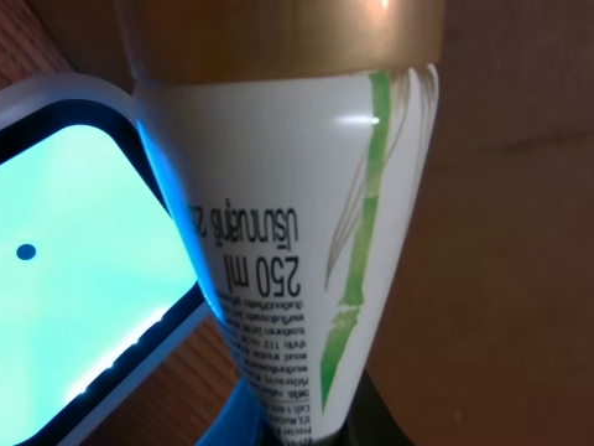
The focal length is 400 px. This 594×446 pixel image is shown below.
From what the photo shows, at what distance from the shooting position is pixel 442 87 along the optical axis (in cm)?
14.4

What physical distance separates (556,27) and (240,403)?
0.14 meters

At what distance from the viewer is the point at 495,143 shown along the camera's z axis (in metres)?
0.15

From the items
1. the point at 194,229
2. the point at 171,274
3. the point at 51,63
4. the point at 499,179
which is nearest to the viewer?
the point at 194,229

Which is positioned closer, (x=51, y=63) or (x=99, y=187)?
(x=99, y=187)

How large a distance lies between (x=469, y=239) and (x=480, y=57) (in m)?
0.08

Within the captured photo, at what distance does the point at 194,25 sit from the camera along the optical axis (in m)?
0.05

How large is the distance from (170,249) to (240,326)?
0.07 metres

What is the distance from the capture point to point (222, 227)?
0.192 ft

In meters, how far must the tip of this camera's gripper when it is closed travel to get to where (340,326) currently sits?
0.04

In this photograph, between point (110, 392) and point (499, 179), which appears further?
point (499, 179)

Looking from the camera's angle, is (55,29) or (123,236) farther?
(55,29)

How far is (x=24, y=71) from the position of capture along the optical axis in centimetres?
18.1

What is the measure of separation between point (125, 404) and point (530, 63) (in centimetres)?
22.8

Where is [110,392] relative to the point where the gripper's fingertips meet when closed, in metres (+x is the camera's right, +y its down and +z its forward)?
(-0.056, 0.015, 0.023)

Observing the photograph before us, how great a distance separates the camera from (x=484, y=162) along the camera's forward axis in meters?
0.15

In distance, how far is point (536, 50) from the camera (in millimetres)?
126

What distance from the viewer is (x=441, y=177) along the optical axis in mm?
165

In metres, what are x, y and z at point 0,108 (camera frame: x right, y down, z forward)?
(-0.071, -0.027, 0.096)

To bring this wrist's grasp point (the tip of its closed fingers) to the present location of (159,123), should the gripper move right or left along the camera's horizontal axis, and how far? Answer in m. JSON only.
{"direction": "left", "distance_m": 0.022}

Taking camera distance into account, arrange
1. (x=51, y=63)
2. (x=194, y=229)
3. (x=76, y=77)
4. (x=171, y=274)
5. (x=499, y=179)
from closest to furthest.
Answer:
1. (x=194, y=229)
2. (x=76, y=77)
3. (x=171, y=274)
4. (x=499, y=179)
5. (x=51, y=63)

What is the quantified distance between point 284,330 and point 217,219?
0.02 meters

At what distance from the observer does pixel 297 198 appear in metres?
0.06

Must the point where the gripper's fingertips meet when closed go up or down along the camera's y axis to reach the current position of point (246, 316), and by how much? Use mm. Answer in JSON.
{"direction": "up", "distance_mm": 20}

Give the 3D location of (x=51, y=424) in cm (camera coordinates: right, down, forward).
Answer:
(-6.6, 5.4, 10.9)

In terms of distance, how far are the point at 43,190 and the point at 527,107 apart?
0.511 feet

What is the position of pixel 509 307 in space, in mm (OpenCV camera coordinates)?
(104, 41, 193)
